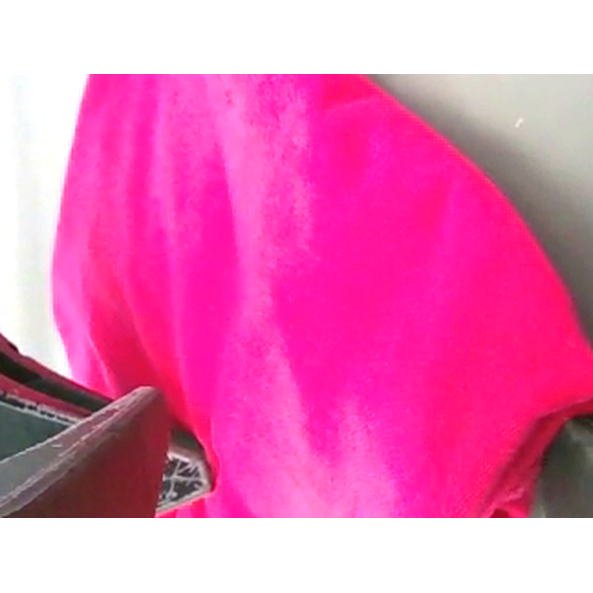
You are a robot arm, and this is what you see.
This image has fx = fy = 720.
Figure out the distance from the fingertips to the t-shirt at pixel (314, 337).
2.8 centimeters
